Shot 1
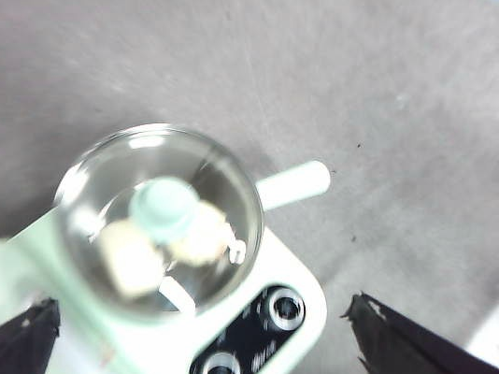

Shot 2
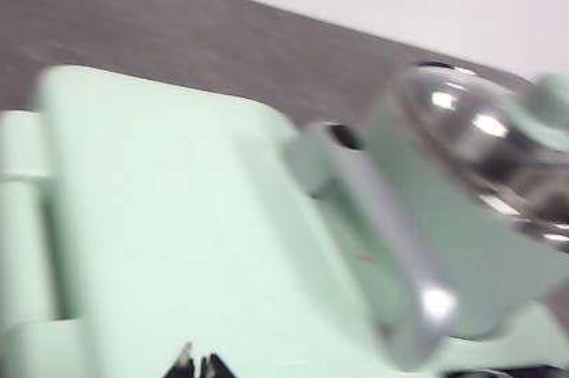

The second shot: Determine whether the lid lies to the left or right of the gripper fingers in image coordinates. right
